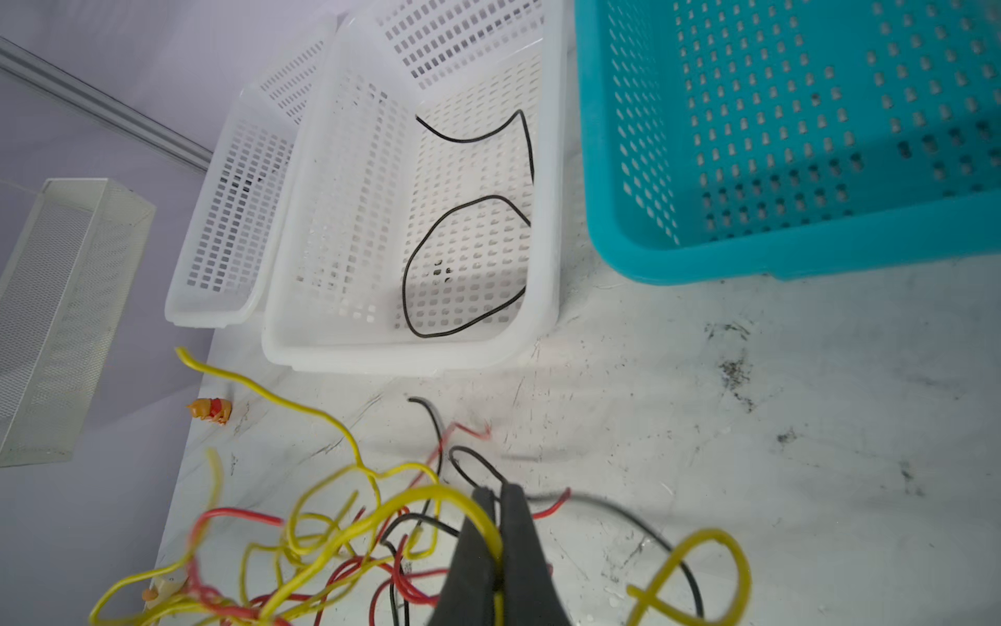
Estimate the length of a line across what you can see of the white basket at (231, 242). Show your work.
Physical size ≈ 34.8 cm
Edges: (206, 327), (285, 52)
Size in the image = √((285 - 206)² + (327 - 52)²) = 286 px
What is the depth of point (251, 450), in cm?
45.4
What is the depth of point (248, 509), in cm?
42.4
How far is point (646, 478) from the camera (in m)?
0.211
